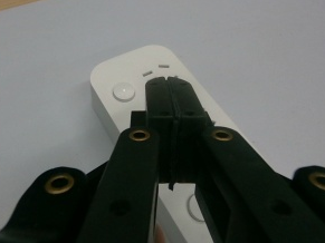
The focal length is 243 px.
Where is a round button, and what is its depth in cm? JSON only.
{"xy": [124, 92], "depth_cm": 16.2}
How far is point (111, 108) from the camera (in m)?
0.16
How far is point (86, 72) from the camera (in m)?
0.21
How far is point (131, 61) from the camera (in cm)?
17.9
